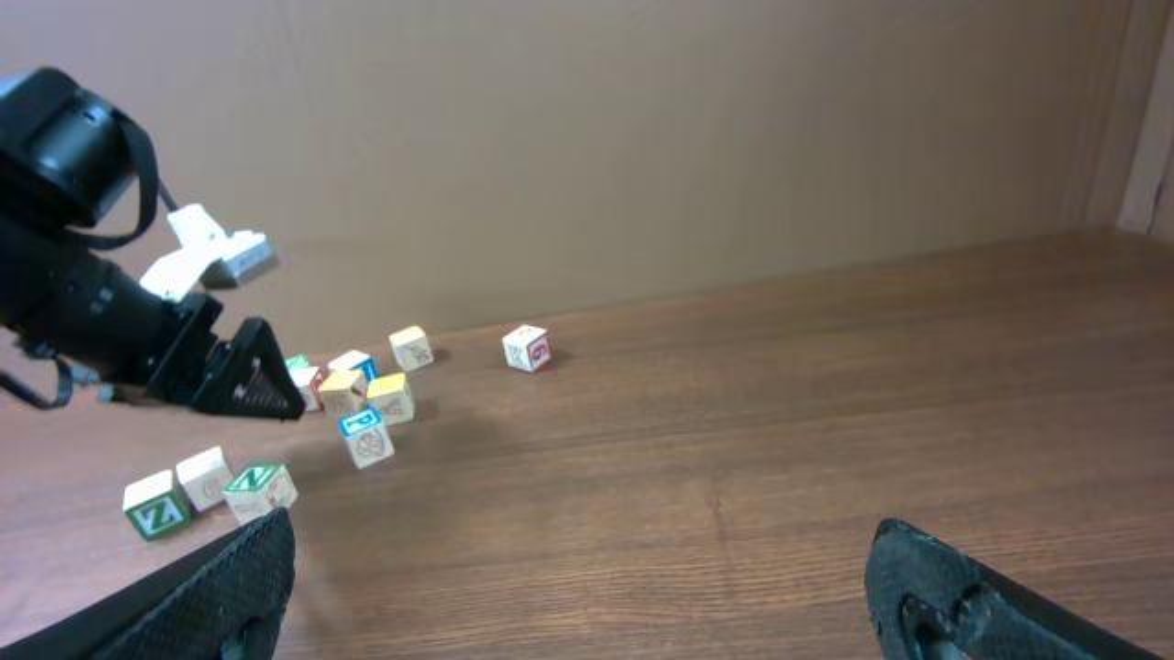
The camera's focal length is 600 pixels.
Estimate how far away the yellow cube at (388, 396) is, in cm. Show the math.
Actual size ~ 3.8 cm
Edge pixels: (382, 379), (397, 422)
Size in the image = sqrt((397 - 382)**2 + (422 - 379)**2) = 46 px
Depth = focal length * actual size / size in the image = 600 * 3.8 / 46 = 49.6 cm
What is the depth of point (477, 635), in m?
0.298
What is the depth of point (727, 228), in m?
0.602
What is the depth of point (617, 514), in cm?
35.8
